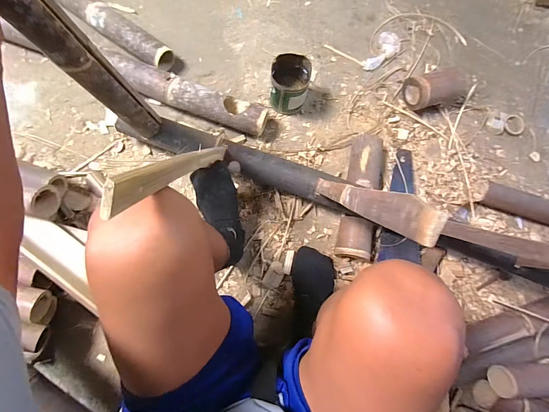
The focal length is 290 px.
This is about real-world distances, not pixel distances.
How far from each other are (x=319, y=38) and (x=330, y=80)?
13.8cm

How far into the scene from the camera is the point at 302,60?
2.345 ft

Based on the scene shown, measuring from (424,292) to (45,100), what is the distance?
0.95 m

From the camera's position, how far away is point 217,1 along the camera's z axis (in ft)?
2.76

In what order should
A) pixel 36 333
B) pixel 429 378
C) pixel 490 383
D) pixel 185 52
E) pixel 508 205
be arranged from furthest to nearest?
pixel 185 52
pixel 508 205
pixel 490 383
pixel 36 333
pixel 429 378

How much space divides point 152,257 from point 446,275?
0.72m

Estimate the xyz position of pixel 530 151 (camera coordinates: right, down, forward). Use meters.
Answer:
(0.701, -0.149, 0.805)

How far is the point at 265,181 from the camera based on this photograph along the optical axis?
68.0 cm

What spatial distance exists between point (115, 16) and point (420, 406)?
3.132ft

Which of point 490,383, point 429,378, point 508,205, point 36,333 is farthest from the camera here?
point 508,205

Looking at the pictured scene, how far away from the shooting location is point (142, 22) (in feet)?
2.67

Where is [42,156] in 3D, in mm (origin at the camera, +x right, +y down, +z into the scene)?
(-579, -124, 731)

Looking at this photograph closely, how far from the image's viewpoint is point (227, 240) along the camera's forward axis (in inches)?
22.91

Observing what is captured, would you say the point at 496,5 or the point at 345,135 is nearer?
the point at 345,135

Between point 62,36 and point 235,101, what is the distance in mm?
405

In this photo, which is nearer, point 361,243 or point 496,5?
point 361,243

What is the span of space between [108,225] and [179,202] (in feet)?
0.25

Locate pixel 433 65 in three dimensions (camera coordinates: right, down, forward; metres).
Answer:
(0.457, -0.404, 0.841)

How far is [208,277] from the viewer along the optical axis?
0.35 m

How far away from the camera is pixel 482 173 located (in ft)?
2.56

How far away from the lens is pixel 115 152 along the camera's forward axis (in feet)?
2.48

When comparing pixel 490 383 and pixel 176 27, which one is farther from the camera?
pixel 176 27

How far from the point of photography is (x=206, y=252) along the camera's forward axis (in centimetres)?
33.3
